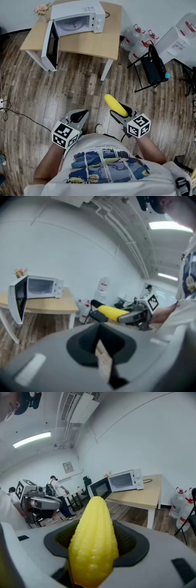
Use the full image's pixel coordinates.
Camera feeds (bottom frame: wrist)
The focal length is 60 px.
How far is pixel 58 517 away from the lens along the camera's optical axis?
223.3cm

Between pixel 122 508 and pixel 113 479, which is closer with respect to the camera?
pixel 113 479

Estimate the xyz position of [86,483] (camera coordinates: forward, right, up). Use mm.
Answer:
(3341, -640, 371)

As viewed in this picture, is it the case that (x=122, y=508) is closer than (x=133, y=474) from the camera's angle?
No

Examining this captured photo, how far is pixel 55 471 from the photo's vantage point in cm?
263.3

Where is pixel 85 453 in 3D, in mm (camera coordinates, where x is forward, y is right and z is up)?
(2531, -577, 1667)

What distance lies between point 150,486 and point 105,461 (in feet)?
5.174

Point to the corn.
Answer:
[92, 541]

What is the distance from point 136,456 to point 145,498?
42.53 inches

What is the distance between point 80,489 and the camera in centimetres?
266.9

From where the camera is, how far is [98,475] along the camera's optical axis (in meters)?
2.460

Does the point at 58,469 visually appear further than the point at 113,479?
Yes

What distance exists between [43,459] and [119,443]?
10.837 feet

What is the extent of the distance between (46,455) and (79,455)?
1.712 m

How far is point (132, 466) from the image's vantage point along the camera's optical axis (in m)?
1.292

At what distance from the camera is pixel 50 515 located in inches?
6.67

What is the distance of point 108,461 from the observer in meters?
1.802

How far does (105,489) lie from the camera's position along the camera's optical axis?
0.777 meters
